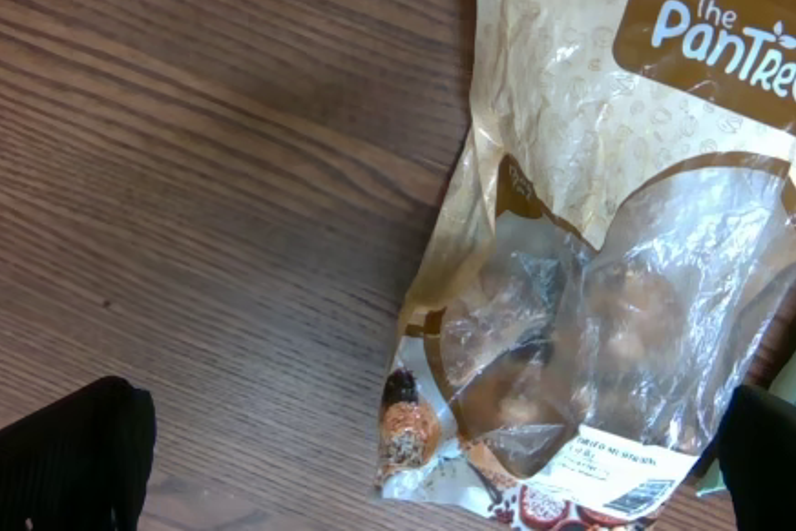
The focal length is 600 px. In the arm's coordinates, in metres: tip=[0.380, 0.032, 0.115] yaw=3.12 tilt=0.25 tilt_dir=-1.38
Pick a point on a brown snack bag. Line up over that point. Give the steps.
Brown snack bag: pixel (722, 46)
Going straight down, the gripper lands at: (439, 234)
Error right in the picture: about 0.075 m
Error up in the picture: about 0.063 m
Picture right, in the arm's axes = (cos(yaw), sin(yaw)) = (cos(3.12), sin(3.12)) = (-1.000, 0.022)
Picture up, in the arm's axes = (-sin(yaw), cos(yaw)) = (-0.022, -1.000)
Move = error right * picture right + error up * picture up = 0.075 * (-1.000, 0.022) + 0.063 * (-0.022, -1.000) = (-0.076, -0.061) m
New position = tip + move = (0.380, 0.032) + (-0.076, -0.061) = (0.304, -0.029) m
Distance to move = sqrt((-0.076)^2 + (-0.061)^2) = 0.097 m
Lined up before the move (within 0.02 m)? 0.097 >= 0.02, so no
